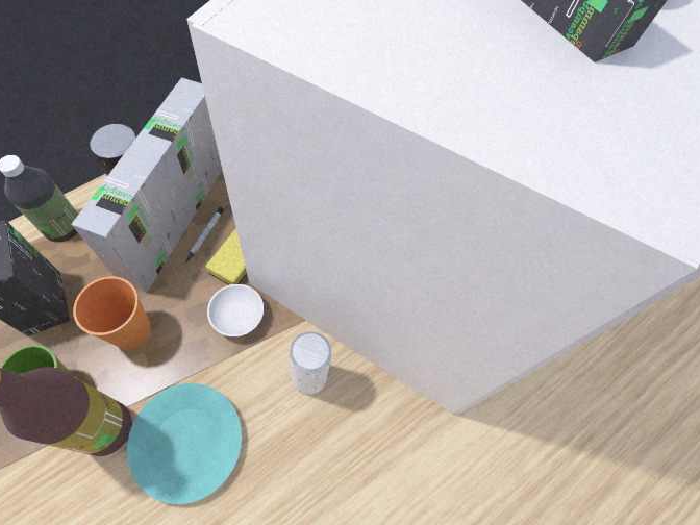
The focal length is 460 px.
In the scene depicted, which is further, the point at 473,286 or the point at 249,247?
the point at 249,247

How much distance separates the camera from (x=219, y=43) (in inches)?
13.26

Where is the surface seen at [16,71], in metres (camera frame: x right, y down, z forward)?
(-1.608, -0.921, 2.063)

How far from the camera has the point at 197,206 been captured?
0.799 metres

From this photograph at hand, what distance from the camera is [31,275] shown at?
0.601 meters

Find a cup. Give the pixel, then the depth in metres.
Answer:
[111, 311], 0.670 metres

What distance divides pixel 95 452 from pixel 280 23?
562 mm

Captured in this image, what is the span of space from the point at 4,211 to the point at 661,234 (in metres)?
2.120

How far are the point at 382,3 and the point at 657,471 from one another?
2.318ft

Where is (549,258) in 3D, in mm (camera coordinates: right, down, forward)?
(135, -3, 331)

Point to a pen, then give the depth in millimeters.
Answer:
[204,233], 774 millimeters

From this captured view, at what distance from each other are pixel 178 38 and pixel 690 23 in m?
2.392

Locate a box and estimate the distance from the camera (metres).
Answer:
(9,278), 0.546 metres

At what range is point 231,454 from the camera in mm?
616

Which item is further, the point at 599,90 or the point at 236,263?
the point at 236,263

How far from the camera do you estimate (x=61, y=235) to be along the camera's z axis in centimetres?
73.7

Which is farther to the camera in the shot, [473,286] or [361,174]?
[473,286]

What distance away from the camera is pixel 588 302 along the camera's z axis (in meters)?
0.345

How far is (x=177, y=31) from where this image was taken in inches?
89.75

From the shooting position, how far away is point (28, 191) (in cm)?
64.1
